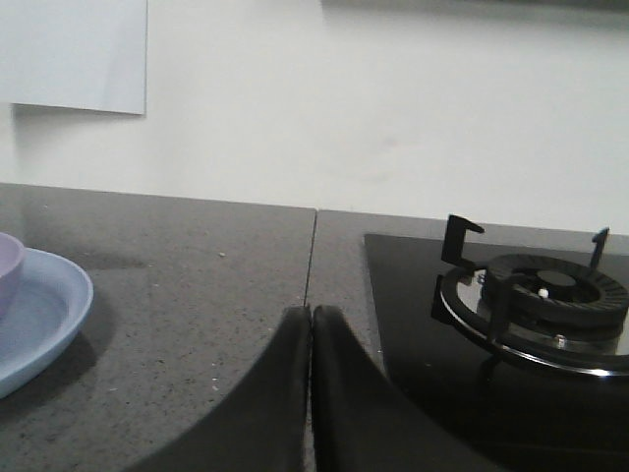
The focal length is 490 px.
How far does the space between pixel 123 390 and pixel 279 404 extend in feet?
0.820

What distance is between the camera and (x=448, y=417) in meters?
0.289

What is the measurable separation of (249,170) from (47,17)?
303mm

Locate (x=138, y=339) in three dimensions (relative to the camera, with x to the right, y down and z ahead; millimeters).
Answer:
(-124, 81, 343)

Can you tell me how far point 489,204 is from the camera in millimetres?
694

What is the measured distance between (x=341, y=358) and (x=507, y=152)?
0.646 meters

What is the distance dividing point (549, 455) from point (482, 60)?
0.504m

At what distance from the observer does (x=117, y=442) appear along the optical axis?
9.88 inches

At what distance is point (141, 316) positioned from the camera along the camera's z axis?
375mm

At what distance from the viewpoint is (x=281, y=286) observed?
17.32 inches

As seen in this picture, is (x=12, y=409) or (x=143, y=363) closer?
(x=12, y=409)

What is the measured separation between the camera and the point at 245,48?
628mm

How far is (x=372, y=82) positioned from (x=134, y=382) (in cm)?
48.1

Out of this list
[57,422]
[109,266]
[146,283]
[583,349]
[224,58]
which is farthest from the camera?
[224,58]

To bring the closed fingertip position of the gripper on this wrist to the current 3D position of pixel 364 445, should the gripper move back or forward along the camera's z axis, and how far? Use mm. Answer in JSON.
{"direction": "back", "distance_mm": 56}

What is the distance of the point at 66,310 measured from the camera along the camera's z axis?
0.339 m

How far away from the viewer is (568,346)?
14.52 inches

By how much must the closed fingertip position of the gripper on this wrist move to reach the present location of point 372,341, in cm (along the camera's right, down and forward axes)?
(4.2, 5.7, 24.0)

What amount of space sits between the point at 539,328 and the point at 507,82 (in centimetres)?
37.9

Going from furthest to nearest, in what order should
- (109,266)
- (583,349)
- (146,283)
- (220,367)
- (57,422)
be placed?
(109,266)
(146,283)
(583,349)
(220,367)
(57,422)

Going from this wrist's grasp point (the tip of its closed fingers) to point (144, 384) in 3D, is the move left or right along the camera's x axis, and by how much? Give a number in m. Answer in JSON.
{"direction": "left", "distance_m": 0.103}

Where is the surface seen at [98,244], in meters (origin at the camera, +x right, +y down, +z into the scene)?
(-0.228, 0.021, 0.516)

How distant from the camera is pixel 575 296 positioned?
0.424 meters

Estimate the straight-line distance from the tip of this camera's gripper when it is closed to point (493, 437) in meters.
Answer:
0.206

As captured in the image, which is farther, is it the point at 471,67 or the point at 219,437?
the point at 471,67

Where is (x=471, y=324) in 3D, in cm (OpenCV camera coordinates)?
(12.3, 7.9, 38.7)

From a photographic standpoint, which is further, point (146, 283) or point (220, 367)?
point (146, 283)
